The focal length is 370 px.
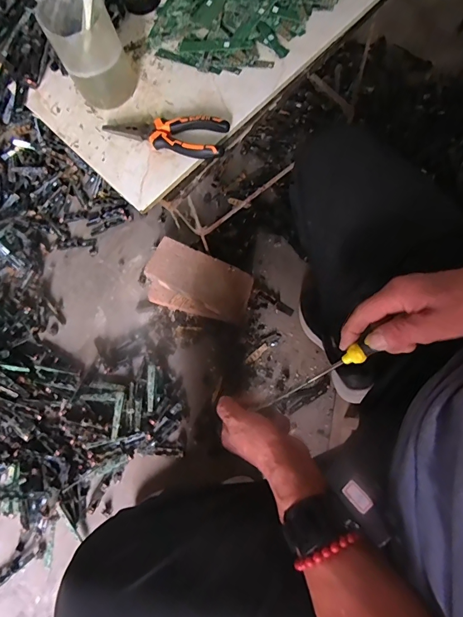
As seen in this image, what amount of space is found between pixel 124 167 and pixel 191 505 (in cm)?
38.7

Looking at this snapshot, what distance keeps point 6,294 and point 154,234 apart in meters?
0.375

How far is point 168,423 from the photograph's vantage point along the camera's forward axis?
78.1cm

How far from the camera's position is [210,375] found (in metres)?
0.815

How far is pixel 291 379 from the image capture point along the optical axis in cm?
79.7

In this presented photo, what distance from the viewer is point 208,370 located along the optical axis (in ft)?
2.681

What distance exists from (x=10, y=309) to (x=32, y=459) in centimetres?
34.3

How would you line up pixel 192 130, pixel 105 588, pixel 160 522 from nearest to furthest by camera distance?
1. pixel 105 588
2. pixel 160 522
3. pixel 192 130

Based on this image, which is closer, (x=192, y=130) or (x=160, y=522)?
(x=160, y=522)

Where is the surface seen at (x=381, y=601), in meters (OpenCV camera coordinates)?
(0.113, 0.219, 0.280)

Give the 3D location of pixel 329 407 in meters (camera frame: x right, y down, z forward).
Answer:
(0.204, 0.206, 0.775)

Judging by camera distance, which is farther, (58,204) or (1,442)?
(58,204)

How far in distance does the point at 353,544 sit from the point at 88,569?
0.722ft

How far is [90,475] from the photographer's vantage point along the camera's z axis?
0.755 meters

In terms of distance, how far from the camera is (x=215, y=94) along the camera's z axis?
47.7cm

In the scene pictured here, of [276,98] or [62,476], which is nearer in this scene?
[276,98]

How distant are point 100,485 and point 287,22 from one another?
848 mm

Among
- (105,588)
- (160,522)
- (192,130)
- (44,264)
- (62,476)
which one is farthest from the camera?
(44,264)

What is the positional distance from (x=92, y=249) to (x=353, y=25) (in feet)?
2.282

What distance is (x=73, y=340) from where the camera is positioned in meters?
0.854

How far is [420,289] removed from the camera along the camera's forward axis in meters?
0.316

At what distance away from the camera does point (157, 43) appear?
0.503m

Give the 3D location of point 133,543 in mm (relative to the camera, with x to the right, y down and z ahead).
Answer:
(-85, 203, 324)
